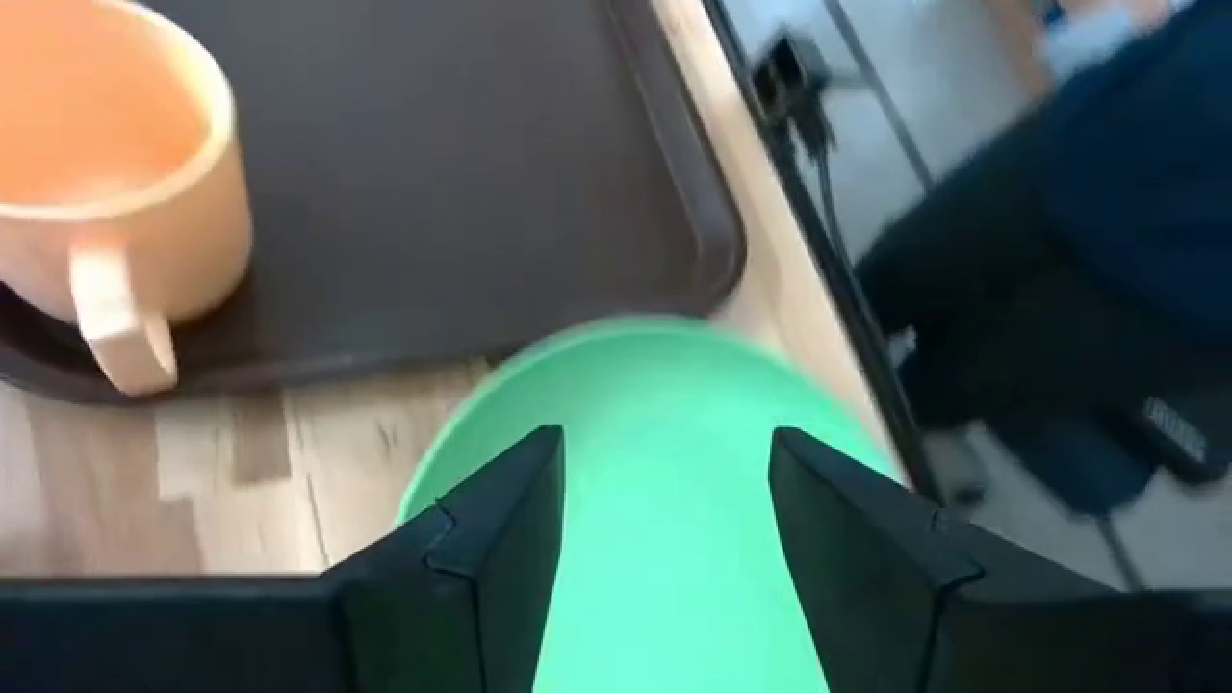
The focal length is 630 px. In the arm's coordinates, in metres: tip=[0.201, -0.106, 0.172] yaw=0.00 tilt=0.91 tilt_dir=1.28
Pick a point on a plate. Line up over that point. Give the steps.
Plate: pixel (663, 480)
Where the gripper would land: (497, 597)
Error right in the image ≈ 0.076 m
Error up in the image ≈ 0.058 m
Image right, in the arm's axes = (cos(yaw), sin(yaw)) = (cos(0.00), sin(0.00)) = (1.000, 0.000)
Image up, in the arm's axes = (-sin(yaw), cos(yaw)) = (0.000, 1.000)
Move = error right * image right + error up * image up = 0.076 * (1.000, 0.000) + 0.058 * (0.000, 1.000) = (0.076, 0.058) m
Target = tip + move = (0.201, -0.106) + (0.076, 0.058) = (0.277, -0.048) m
Distance to move = sqrt(0.076^2 + 0.058^2) = 0.096 m
Lined up already (within 0.02 m)? 0.096 >= 0.02, so no
